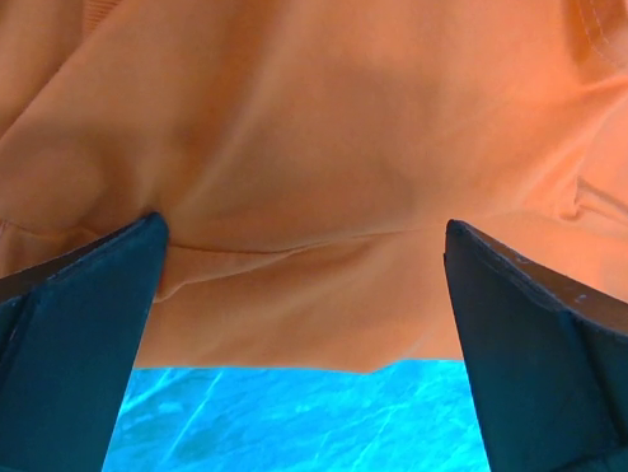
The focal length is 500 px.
Q1. how far do the fingers have to go forward to get to the orange cloth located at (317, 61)
A. 3.5cm B. 6.7cm C. 1.9cm D. 1.0cm
A1. A

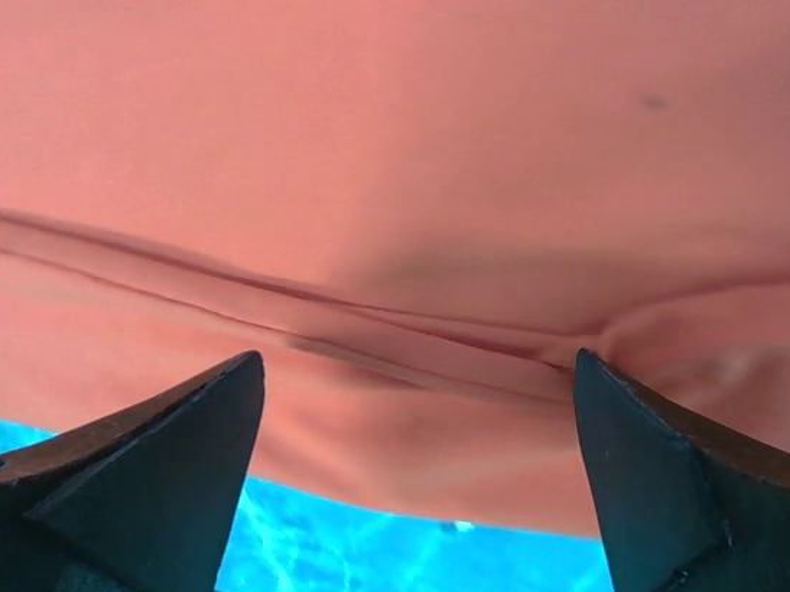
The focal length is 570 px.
Q2. how far do the fingers have to go forward to get to the orange cloth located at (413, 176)
A. 6.3cm B. 3.9cm
A2. B

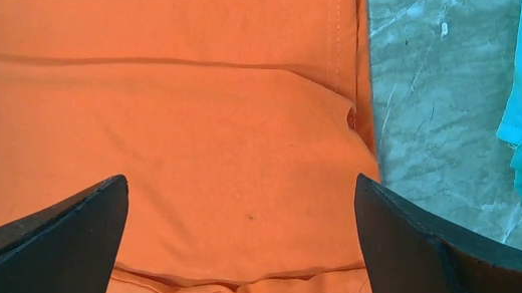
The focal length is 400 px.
Q3. how far do the fingers have to go forward to get to the orange cloth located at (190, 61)
A. 23.9cm B. 76.1cm C. 13.4cm D. 42.6cm
A3. C

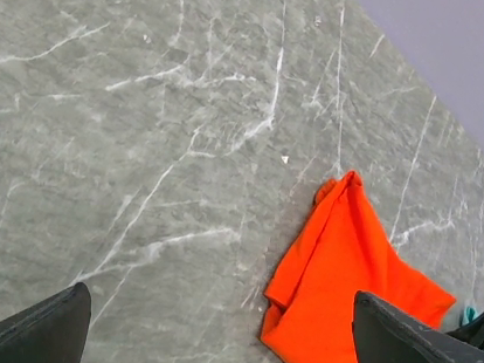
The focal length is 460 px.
Q4. how far do the fingers have to go forward to get to the orange cloth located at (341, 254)
A. 21.8cm B. 12.7cm
A4. A

